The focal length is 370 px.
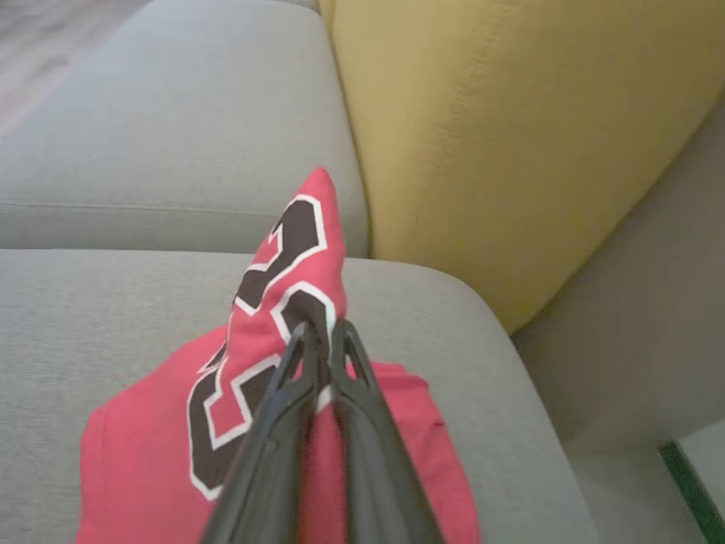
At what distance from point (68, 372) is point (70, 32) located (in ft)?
7.775

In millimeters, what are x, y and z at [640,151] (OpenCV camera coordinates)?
(305, -132, 449)

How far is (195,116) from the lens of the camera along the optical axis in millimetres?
597

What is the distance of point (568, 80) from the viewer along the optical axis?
15.07 inches

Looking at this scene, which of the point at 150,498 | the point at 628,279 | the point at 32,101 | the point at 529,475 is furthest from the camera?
the point at 32,101

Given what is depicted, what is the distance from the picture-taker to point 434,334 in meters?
0.366

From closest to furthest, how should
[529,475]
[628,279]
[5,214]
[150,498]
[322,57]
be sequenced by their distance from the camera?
[150,498], [529,475], [5,214], [628,279], [322,57]

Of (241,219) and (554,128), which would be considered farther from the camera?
(241,219)

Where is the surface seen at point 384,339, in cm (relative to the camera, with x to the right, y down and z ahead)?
(2.0, 6.2, 34.2)

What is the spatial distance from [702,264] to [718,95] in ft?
0.576

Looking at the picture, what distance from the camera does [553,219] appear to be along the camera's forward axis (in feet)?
1.647

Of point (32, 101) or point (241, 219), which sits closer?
point (241, 219)

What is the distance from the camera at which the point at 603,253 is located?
0.558 m

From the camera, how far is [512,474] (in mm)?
270

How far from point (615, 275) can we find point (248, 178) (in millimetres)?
516

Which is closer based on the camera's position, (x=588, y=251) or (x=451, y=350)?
(x=451, y=350)

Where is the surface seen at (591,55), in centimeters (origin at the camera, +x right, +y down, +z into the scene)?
(20.7, -19.6, 37.1)

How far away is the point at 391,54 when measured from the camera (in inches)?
20.30

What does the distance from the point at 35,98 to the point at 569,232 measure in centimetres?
175.1

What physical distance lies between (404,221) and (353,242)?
8.3 centimetres

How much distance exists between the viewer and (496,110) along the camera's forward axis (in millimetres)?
396

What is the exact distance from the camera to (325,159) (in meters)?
0.607

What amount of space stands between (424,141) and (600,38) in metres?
0.175
